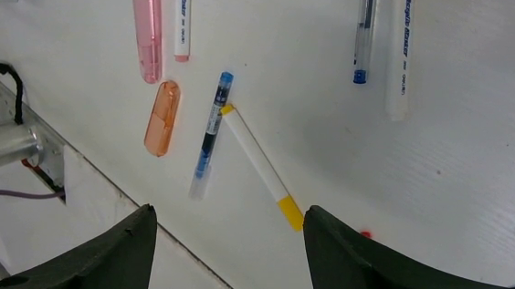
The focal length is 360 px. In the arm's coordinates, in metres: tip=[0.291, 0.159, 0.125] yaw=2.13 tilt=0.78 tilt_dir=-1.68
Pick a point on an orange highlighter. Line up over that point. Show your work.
Orange highlighter: at (158, 137)
Spot straight below the gripper: (353, 128)
Offset right in the picture: about -0.195 m
Offset up in the picture: about -0.043 m
Picture right, in the arm's axes = (cos(yaw), sin(yaw)) = (cos(2.13), sin(2.13)) = (-0.531, 0.848)
Picture up, in the arm's axes = (-sin(yaw), cos(yaw)) = (-0.848, -0.531)
Move = offset right * picture right + offset up * picture up = -0.195 * (-0.531, 0.848) + (-0.043) * (-0.848, -0.531) = (0.140, -0.143) m
Goal = tip + move = (0.291, 0.159) + (0.140, -0.143) = (0.431, 0.016) m
Distance to move = sqrt(0.140^2 + (-0.143)^2) = 0.200 m
Lined up before moving (within 0.02 m)? 0.200 >= 0.02, so no
